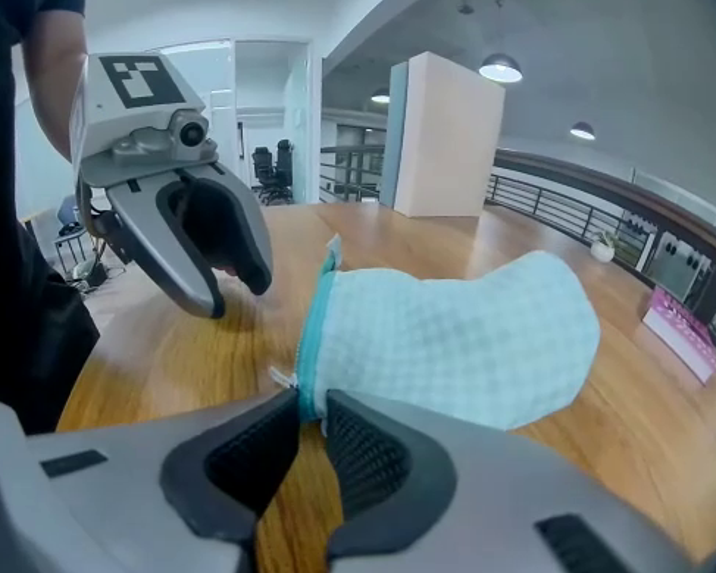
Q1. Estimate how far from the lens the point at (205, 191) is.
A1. About 13.0 centimetres.

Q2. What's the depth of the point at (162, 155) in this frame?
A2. About 9.8 centimetres.

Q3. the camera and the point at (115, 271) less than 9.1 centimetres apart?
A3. Nope.

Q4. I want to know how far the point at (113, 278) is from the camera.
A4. About 18.2 centimetres.

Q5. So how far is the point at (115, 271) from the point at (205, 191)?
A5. About 23.0 centimetres.

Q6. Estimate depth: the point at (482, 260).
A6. About 30.9 centimetres.

